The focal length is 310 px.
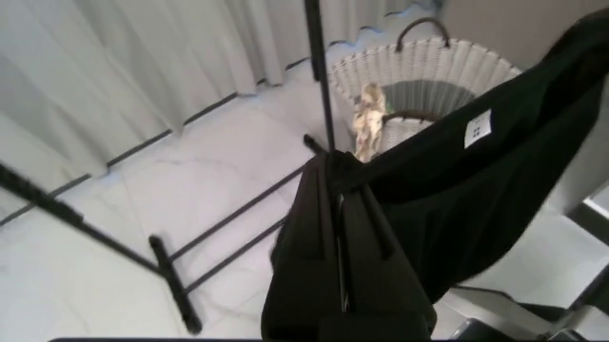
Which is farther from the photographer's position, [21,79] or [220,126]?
[220,126]

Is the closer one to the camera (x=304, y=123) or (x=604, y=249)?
(x=604, y=249)

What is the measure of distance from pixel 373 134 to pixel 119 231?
105.8 centimetres

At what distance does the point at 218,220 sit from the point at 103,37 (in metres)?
0.79

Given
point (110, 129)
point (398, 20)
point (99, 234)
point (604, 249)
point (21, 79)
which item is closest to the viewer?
point (99, 234)

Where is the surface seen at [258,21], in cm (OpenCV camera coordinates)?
(-18.6, -64.1, 129.8)

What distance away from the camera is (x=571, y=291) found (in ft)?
2.85

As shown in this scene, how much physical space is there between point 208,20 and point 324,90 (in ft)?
2.33

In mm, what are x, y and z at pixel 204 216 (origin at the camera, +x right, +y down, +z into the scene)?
(-380, 168, 1197)

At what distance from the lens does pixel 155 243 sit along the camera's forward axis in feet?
3.66

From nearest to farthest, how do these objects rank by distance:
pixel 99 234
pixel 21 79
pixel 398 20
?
pixel 99 234 < pixel 21 79 < pixel 398 20

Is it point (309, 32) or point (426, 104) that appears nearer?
point (309, 32)

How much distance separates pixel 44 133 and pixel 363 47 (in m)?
1.52

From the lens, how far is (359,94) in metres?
1.01

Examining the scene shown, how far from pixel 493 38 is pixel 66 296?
2060mm

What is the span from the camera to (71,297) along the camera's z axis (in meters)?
1.07

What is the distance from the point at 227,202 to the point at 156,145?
1.716 ft

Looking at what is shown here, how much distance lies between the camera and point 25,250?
47.50 inches

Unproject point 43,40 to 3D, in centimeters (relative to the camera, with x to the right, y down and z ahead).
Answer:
(-87.7, -45.0, 103.4)

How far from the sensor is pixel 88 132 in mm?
1303

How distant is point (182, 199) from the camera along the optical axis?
1.26 m

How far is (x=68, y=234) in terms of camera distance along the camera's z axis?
1.23m

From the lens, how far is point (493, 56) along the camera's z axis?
0.80m
